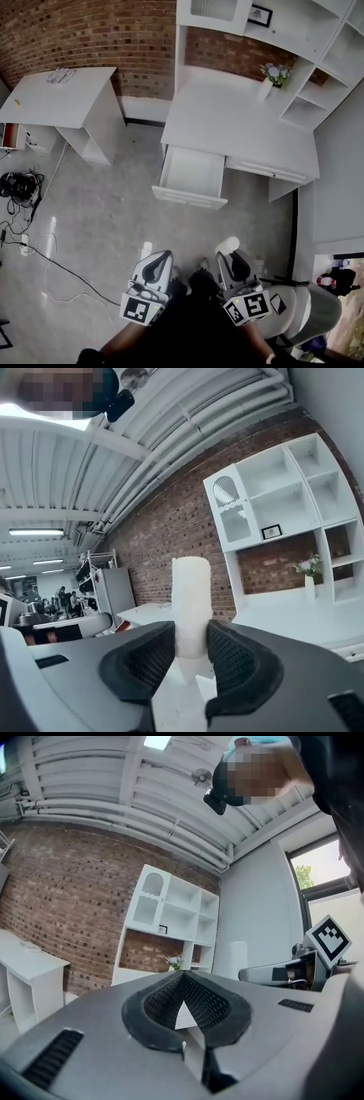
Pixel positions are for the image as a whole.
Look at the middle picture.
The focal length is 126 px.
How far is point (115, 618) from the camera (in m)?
1.795
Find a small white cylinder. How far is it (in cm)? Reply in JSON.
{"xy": [191, 597], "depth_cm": 9.8}
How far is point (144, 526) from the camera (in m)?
1.981
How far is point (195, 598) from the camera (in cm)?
9.9
